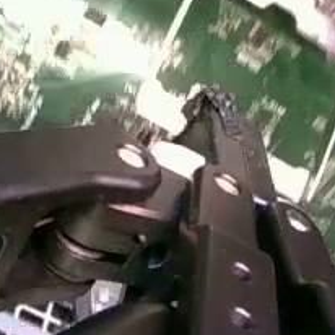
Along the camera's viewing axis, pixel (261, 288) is 0.095m out.
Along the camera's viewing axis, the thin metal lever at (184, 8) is 0.217m out.
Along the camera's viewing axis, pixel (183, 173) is 0.139m out.
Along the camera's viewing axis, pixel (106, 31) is 0.222m out.
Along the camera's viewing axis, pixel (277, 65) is 0.227m out.
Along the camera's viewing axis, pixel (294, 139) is 0.240m out.
